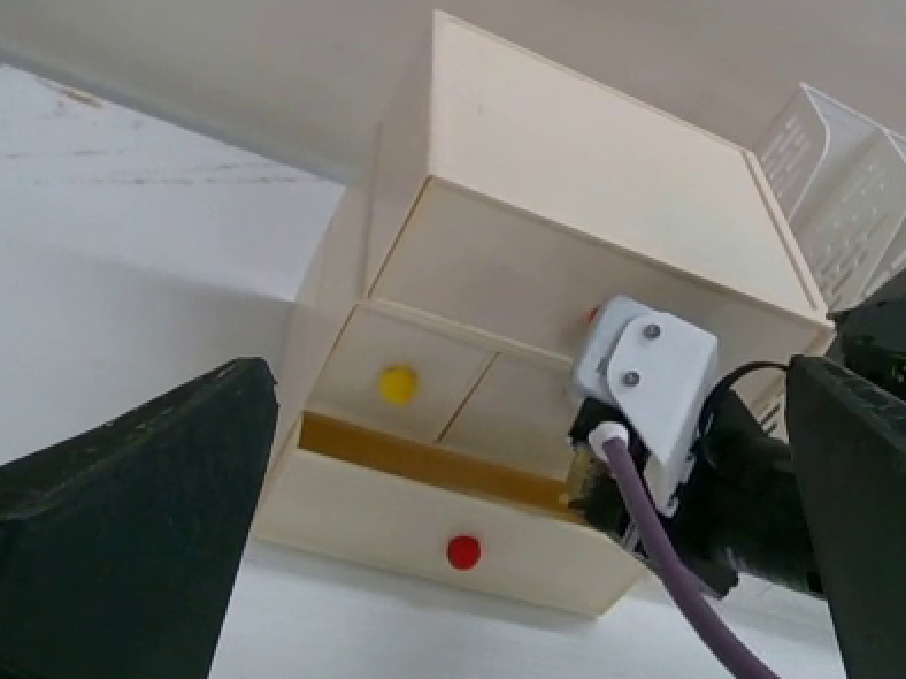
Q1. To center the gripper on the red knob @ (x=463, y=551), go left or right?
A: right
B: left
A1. B

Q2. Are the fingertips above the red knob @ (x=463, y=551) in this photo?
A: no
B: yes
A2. B

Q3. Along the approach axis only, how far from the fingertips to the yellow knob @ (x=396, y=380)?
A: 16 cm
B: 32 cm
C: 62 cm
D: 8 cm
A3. A

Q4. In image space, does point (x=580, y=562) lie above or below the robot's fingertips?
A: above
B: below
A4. B

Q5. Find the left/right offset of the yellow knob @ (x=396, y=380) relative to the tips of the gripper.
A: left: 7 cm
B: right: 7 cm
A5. A

